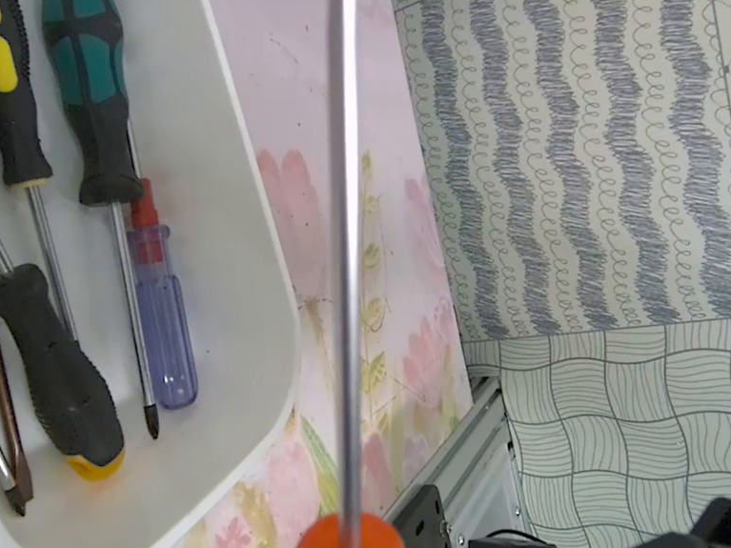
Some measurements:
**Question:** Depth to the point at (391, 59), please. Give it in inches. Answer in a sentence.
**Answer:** The range from the camera to the point at (391, 59) is 23.6 inches.

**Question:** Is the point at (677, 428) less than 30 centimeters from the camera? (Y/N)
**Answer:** N

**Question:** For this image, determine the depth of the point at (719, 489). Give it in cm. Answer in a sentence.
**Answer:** From the viewpoint of this photo, the point at (719, 489) is 65.1 centimeters away.

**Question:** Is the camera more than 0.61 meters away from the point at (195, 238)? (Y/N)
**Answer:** N

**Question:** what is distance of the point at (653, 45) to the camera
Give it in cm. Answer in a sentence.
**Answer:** The point at (653, 45) appears at a camera distance of 59.2 centimeters.

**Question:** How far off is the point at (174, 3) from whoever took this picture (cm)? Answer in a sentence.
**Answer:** The distance between the lens and the point at (174, 3) is 28.1 centimeters.

